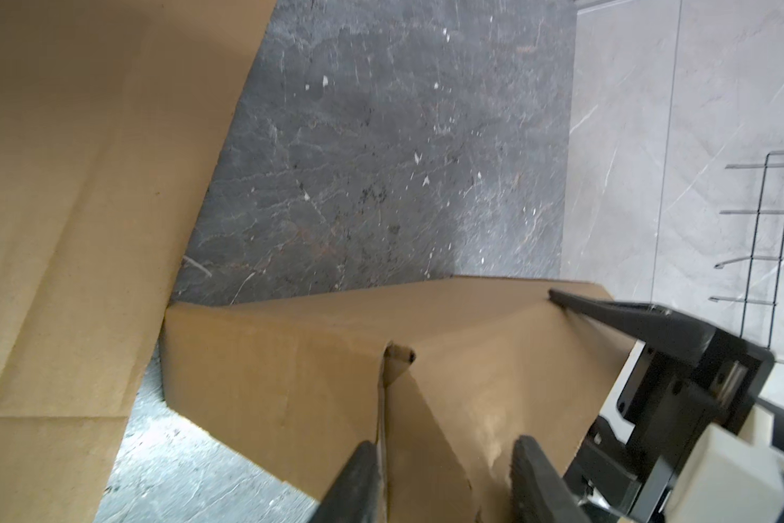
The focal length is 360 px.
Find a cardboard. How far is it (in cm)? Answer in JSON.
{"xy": [281, 373], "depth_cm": 13.0}
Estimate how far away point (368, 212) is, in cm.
29.9
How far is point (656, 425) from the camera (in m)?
0.189
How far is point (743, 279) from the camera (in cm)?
66.6
